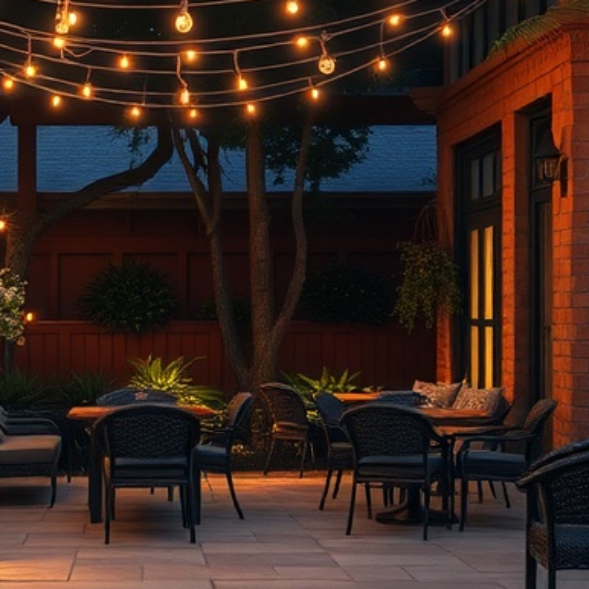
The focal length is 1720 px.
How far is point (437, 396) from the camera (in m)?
13.914
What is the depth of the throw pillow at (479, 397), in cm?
1279.7
